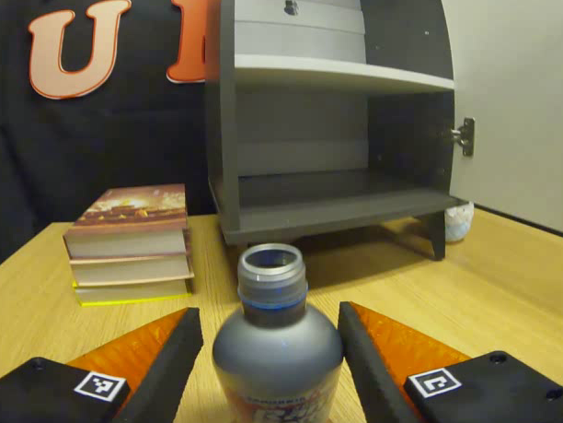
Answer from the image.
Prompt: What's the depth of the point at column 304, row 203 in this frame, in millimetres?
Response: 414

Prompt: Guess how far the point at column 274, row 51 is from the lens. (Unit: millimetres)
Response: 528

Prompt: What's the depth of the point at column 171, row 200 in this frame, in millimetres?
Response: 470

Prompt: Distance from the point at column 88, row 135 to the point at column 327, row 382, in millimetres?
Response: 762

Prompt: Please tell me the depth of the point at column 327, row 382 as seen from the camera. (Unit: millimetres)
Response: 117

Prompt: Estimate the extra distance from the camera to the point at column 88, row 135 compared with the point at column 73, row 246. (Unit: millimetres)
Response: 287

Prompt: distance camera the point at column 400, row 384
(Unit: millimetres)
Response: 78

